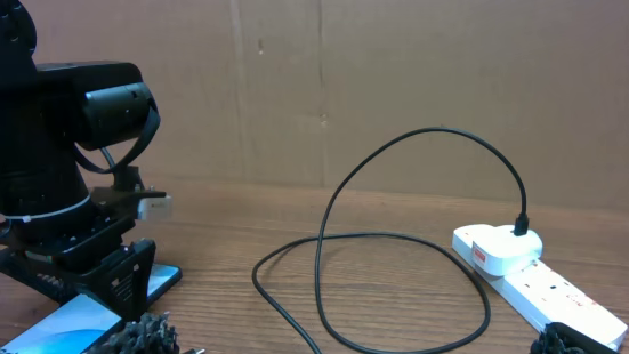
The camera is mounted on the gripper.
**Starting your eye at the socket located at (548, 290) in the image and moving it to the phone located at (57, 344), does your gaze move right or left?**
left

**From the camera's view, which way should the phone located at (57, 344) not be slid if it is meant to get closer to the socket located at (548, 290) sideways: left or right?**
left

